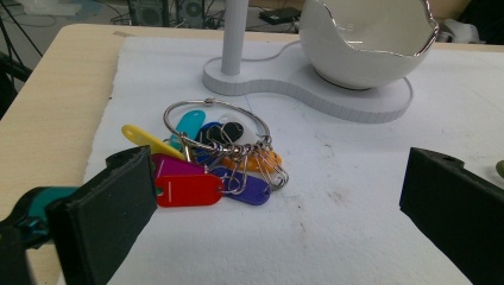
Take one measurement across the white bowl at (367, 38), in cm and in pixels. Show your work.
Actual span ~ 12.0 cm
Opposite edges: (302, 44), (430, 44)
Span in the image = 430 - 302 = 128 px
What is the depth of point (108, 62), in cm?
31.6
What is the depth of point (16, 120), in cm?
23.0
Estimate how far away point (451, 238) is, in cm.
7.3
